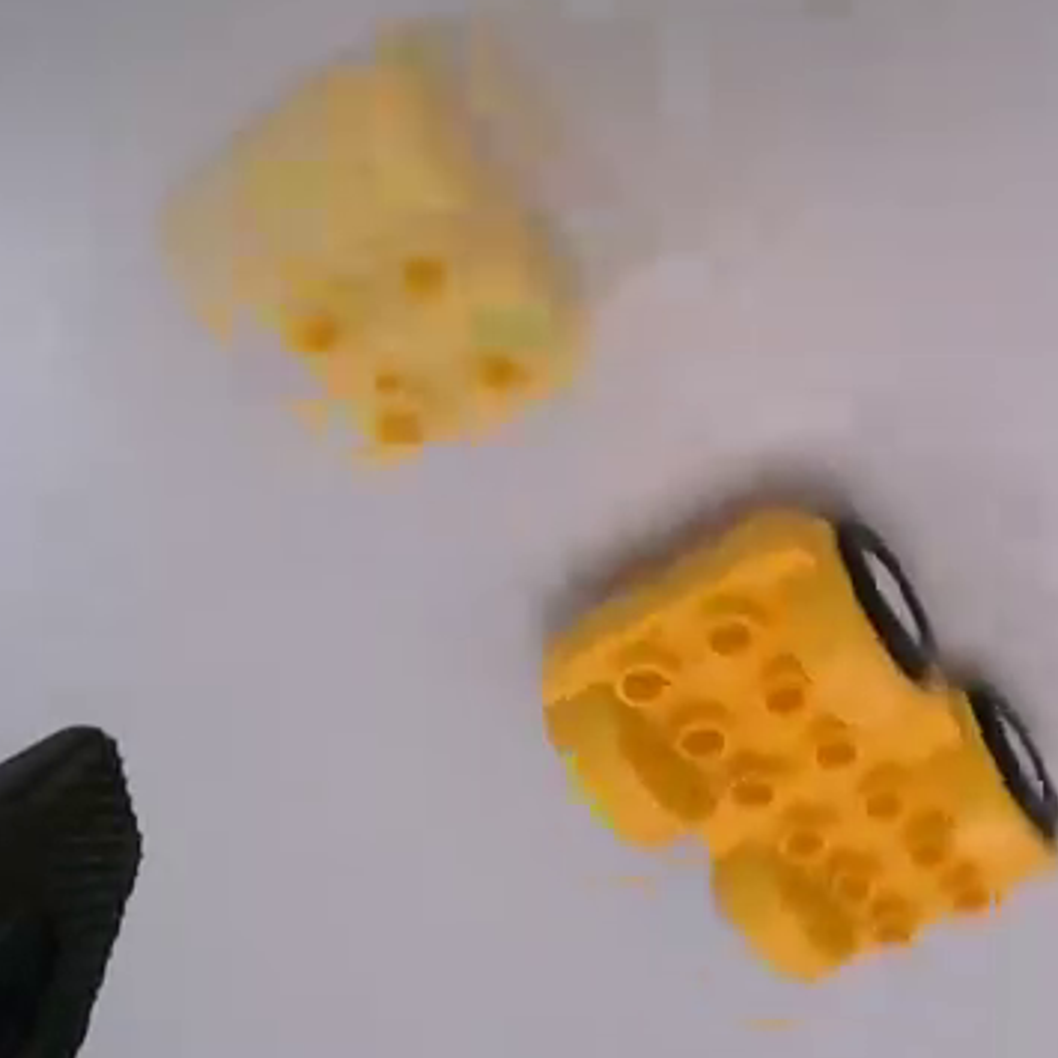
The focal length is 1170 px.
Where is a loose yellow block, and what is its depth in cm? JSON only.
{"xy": [394, 251], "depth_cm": 15.2}
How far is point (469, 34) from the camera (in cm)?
15.2
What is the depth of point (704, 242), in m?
0.17
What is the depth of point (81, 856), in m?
0.09
